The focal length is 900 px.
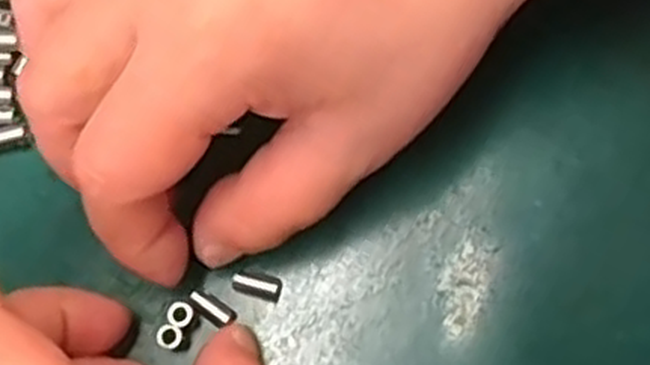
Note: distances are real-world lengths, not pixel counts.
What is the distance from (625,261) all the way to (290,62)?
0.114 meters

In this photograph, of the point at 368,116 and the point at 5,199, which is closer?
the point at 368,116

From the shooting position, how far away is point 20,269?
25.0cm

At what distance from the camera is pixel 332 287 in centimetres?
24.2

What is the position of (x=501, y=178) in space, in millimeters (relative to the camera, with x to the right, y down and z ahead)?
(48, -1, 245)

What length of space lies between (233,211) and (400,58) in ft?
0.187

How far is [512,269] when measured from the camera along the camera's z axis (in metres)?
0.240

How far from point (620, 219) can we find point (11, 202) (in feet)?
0.553

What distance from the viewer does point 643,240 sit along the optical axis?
0.790ft

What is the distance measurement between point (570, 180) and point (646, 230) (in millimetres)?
24

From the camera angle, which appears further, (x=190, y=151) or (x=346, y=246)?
(x=346, y=246)

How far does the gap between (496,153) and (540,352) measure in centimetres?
5.4

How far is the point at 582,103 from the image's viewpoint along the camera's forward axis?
0.812ft

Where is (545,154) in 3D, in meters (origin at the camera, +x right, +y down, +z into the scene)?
(0.061, -0.008, 0.246)

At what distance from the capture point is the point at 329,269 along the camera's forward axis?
0.799ft

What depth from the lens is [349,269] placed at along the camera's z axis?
24.3 centimetres

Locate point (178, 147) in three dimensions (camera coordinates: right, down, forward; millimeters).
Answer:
(-30, -7, 187)

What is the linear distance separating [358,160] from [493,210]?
5.6 centimetres

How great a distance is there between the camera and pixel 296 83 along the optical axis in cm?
18.7

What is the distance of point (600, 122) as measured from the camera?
0.811 feet

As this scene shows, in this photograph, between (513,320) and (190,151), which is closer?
(190,151)
